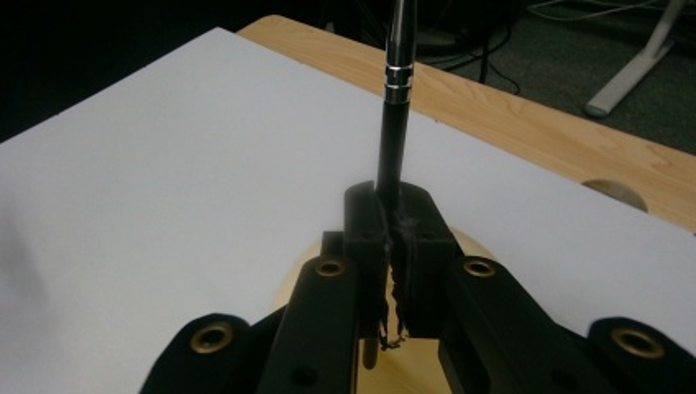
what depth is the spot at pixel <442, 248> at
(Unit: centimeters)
7.6
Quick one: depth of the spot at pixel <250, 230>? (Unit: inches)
11.4
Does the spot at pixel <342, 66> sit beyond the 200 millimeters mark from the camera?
yes
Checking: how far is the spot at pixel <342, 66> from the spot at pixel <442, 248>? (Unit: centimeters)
42.1
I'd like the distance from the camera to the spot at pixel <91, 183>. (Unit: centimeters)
35.8
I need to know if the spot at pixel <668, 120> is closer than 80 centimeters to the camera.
no
